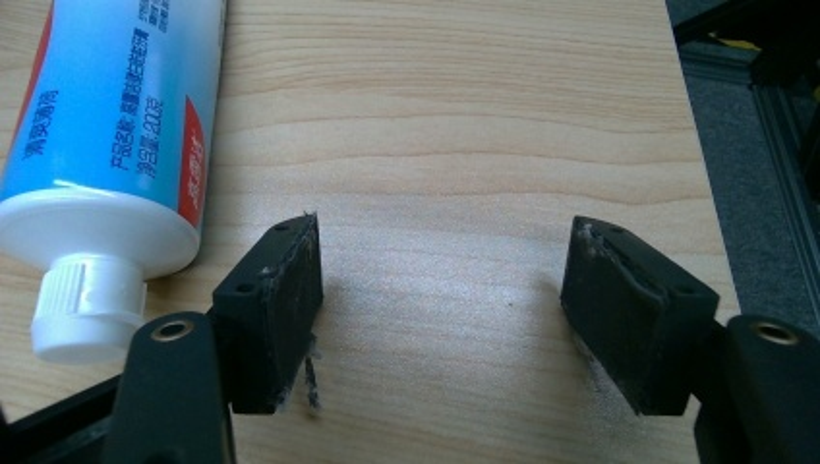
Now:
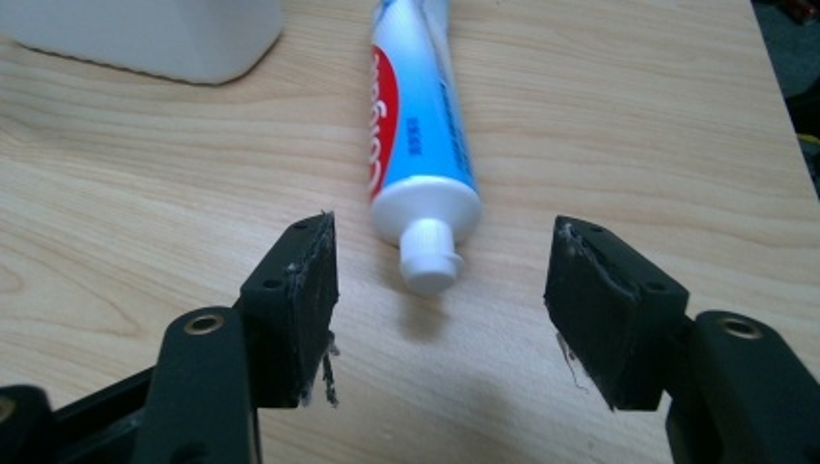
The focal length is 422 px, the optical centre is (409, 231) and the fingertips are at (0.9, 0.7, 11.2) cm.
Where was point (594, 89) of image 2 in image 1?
[424, 13]
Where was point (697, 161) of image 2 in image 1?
[550, 96]
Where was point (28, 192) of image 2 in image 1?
out of view
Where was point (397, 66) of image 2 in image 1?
[59, 14]
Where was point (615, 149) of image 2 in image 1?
[443, 93]
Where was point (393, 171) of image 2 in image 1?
[8, 181]
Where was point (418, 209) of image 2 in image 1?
[60, 239]
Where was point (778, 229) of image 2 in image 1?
[647, 178]
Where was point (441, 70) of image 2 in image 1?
[155, 10]
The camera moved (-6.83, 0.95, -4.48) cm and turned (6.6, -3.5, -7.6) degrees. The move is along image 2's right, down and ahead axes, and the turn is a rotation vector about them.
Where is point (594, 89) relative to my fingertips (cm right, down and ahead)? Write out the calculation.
Same point in image 1: (424, 13)
Lens distortion: small
Corrected for the turn = (424, 13) rotated by (-6.6, 3.5, 7.6) degrees = (473, 75)
Parallax in x = 473 - 594 = -121 px
Pixels from centre = 473 - 409 = 64 px
Depth = (focal length · move right - pixels from centre · move ahead) / parallax = (422 · (-6.83) - 64 · (-4.48)) / (-121) = (-2882.26 - (-286.72)) / (-121) = -2595.54 / (-121) = 21.5 cm
Right of the camera ≈ 9.5 cm
Down from the camera ≈ -7.3 cm
From the fingertips = (right, down, depth) - fingertips = (9.5, -7.3, 21.5) - (0.9, 0.7, 11.2) = (8.6, -8.0, 10.3) cm
Would closing now pinch that exact spot? no
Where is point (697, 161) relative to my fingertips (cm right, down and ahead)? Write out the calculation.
Same point in image 1: (550, 96)
Lens distortion: small
Corrected for the turn = (550, 96) rotated by (-6.6, 3.5, 7.6) degrees = (588, 166)
Parallax in x = 588 - 697 = -109 px
Pixels from centre = 588 - 409 = 179 px
Depth = (focal length · move right - pixels from centre · move ahead) / parallax = (422 · (-6.83) - 179 · (-4.48)) / (-109) = (-2882.26 - (-801.92)) / (-109) = -2080.34 / (-109) = 19.1 cm
Right of the camera ≈ 13.2 cm
Down from the camera ≈ -3.2 cm
From the fingertips = (right, down, depth) - fingertips = (13.2, -3.2, 19.1) - (0.9, 0.7, 11.2) = (12.3, -3.9, 7.9) cm
Would closing now pinch that exact spot? no
